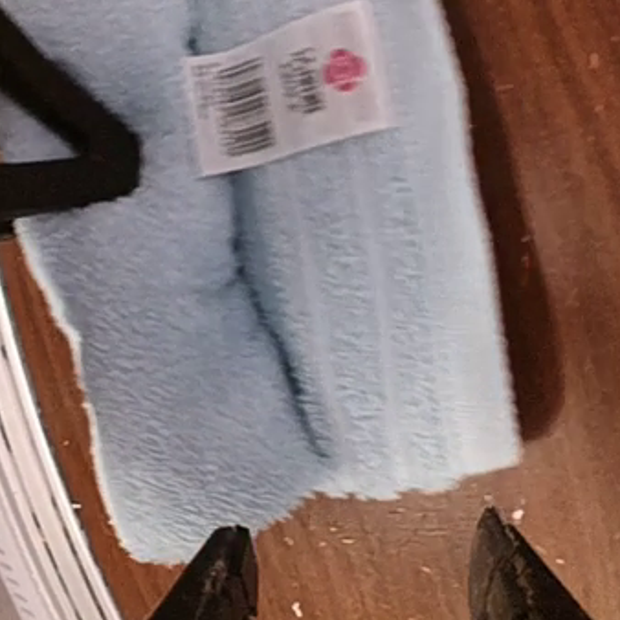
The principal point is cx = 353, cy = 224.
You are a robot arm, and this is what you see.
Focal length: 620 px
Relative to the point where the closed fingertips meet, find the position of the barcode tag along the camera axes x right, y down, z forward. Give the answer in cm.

(-1.3, -8.5, 4.6)

